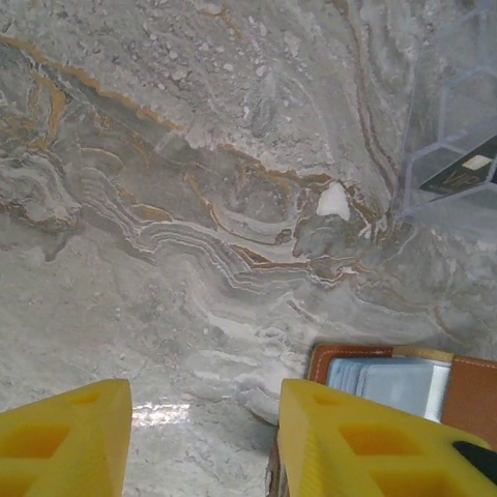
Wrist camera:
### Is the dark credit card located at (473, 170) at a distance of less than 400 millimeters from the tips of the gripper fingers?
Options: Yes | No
Yes

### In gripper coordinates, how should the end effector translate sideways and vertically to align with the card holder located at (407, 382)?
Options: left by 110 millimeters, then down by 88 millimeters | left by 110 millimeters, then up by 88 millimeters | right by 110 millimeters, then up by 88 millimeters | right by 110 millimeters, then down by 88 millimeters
right by 110 millimeters, then down by 88 millimeters

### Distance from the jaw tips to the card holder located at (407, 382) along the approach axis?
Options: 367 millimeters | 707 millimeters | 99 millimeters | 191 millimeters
99 millimeters

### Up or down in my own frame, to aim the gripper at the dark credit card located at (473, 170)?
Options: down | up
up

